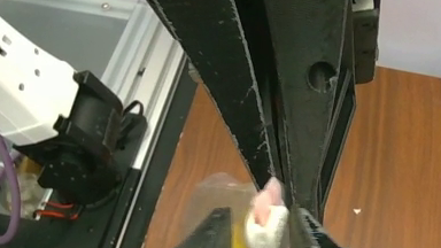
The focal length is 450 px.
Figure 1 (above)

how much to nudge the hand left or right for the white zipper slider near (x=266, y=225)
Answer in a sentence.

The horizontal offset in the image from the tool tip to the white zipper slider near (x=266, y=225) is 0.1 inches to the right.

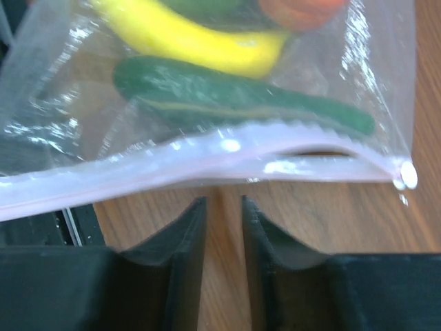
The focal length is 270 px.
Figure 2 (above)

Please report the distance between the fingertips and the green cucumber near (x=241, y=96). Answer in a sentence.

The distance from the fingertips to the green cucumber near (x=241, y=96) is 3.4 inches.

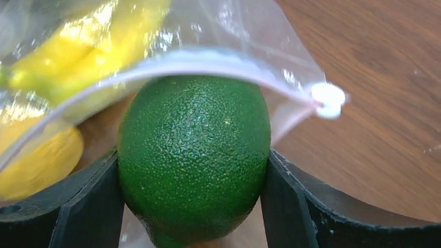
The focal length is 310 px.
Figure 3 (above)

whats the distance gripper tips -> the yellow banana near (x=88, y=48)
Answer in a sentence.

Measured from the fingertips, the yellow banana near (x=88, y=48) is 4.5 inches away.

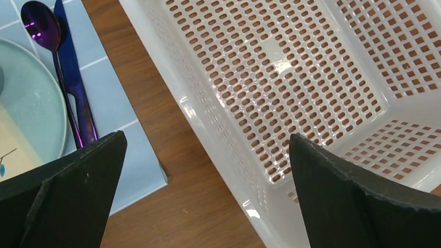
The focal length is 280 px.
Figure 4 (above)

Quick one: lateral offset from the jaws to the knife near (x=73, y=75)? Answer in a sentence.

The TCP must translate sideways to align with the knife near (x=73, y=75), by 6.4 inches to the left.

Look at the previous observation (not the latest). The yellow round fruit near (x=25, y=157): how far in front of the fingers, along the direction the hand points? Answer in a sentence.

Along the gripper's pointing direction, the yellow round fruit near (x=25, y=157) lies ahead of the fingertips by 0.4 inches.

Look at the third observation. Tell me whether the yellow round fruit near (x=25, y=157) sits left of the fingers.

yes

